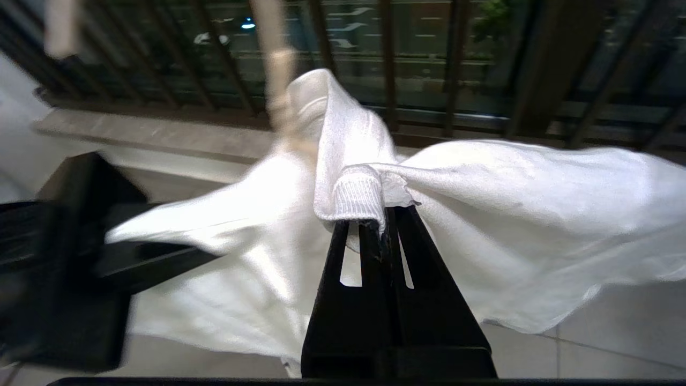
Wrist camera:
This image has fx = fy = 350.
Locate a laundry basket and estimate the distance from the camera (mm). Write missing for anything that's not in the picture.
missing

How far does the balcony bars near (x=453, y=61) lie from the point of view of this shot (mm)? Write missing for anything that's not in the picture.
631

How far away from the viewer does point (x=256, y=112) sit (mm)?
938

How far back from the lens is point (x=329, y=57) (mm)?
707

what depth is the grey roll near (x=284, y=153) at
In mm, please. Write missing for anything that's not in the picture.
missing

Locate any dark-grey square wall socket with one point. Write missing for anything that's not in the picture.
missing

